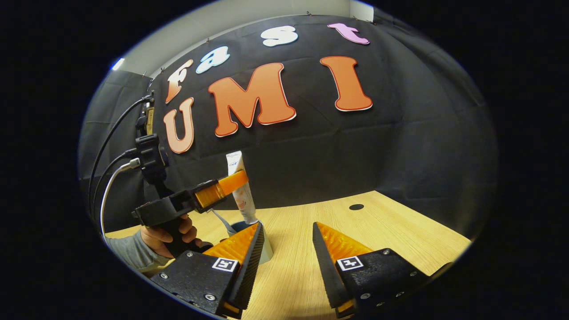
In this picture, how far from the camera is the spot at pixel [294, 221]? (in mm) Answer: 454 millimeters
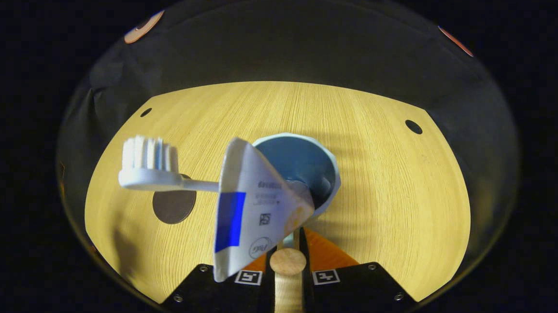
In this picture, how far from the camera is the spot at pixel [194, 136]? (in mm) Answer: 294 millimeters
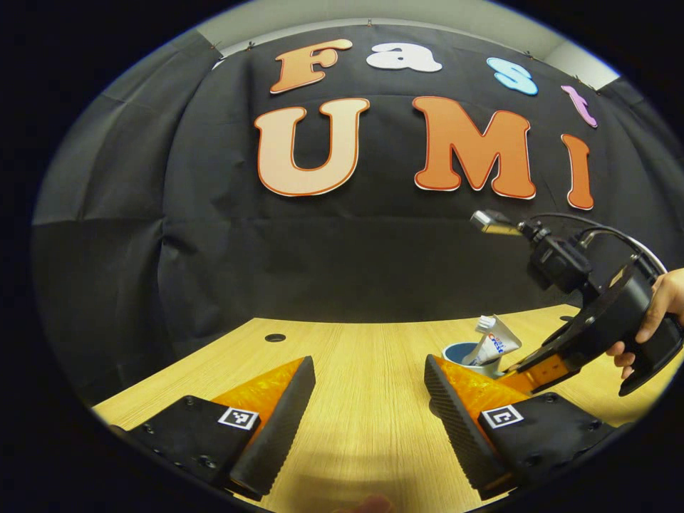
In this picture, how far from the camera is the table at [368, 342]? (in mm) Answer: 516 millimeters
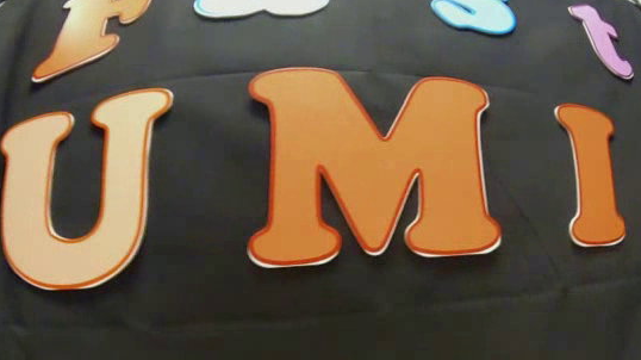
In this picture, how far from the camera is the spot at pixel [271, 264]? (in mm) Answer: 464 millimeters
